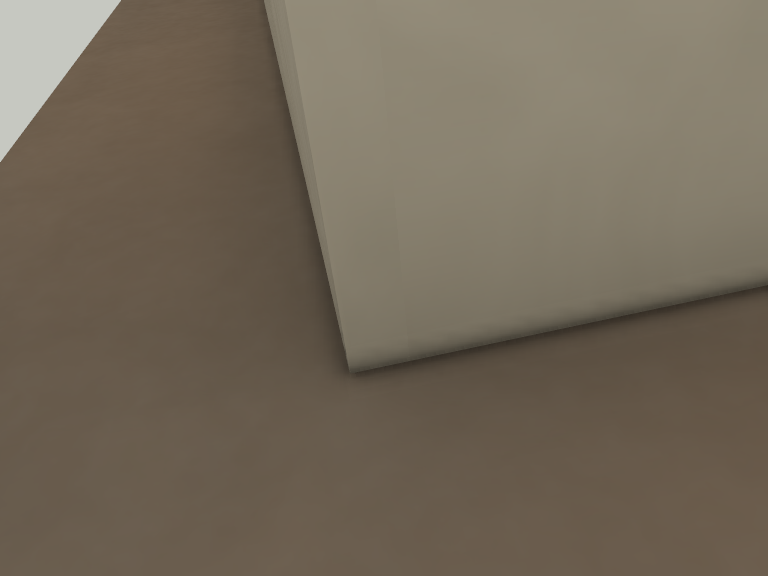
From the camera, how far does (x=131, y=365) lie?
85.0 cm

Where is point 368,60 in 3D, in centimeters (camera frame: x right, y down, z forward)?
(-1.5, -21.3, 57.5)

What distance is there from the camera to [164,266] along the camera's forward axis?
1.050 m

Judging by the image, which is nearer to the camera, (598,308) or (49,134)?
(598,308)

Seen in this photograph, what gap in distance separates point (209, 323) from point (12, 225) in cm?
60.7

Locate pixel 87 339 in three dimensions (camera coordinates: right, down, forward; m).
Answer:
(-0.438, 0.076, 0.907)

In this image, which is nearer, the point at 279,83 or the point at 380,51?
the point at 380,51

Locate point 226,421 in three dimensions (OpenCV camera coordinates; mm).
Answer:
(-192, 163, 750)

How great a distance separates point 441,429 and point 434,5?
0.447 meters

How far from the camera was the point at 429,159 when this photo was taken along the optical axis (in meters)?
0.646

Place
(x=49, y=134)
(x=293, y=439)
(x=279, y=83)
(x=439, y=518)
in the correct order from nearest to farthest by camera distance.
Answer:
(x=439, y=518) < (x=293, y=439) < (x=49, y=134) < (x=279, y=83)

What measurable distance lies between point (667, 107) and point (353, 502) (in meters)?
0.542

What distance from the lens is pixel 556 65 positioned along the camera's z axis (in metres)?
0.615

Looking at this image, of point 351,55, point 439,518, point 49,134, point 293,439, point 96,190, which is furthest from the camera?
point 49,134

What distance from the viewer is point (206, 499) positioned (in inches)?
26.04

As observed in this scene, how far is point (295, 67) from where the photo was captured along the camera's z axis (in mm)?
589

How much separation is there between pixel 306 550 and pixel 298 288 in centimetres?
44.5

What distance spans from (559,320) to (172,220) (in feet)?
2.485

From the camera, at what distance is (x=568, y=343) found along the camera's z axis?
804mm

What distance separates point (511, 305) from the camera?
2.579ft

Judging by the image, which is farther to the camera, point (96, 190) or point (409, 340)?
point (96, 190)

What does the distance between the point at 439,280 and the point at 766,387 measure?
399 millimetres

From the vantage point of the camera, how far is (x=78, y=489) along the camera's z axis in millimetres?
688
